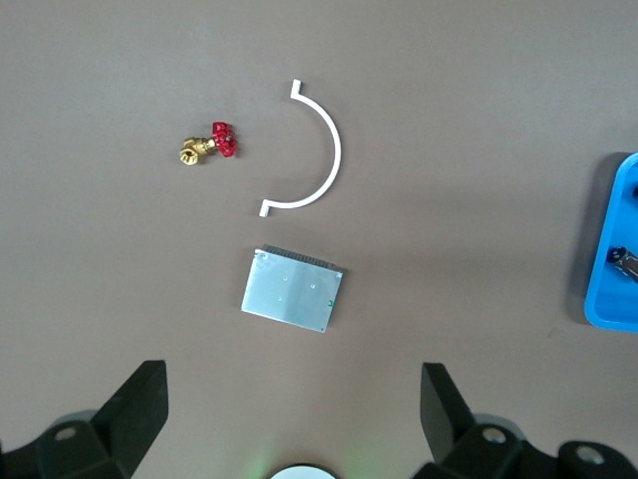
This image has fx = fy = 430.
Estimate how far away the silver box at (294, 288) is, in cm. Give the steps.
True size ≈ 12.8 cm
Edges: (249, 276), (334, 299)
Size in the image = sqrt((334 - 249)^2 + (299 - 276)^2) = 88 px
Distance = focal length * true size / size in the image = 430 * 12.8 / 88 = 62.5 cm
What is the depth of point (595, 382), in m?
0.69
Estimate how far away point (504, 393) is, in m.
0.70
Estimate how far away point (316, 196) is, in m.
0.62
